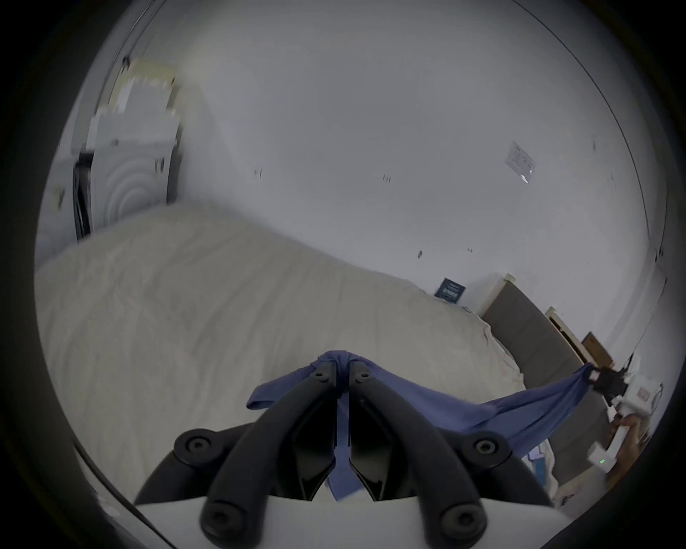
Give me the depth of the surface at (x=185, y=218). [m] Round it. Around 0.75 m
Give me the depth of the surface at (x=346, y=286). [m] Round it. Around 0.82 m
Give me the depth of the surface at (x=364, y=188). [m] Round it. Around 0.93 m
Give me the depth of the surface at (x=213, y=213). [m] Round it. Around 0.90 m
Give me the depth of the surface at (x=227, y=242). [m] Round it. Around 0.74 m
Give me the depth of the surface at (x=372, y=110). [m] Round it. Around 0.75 m
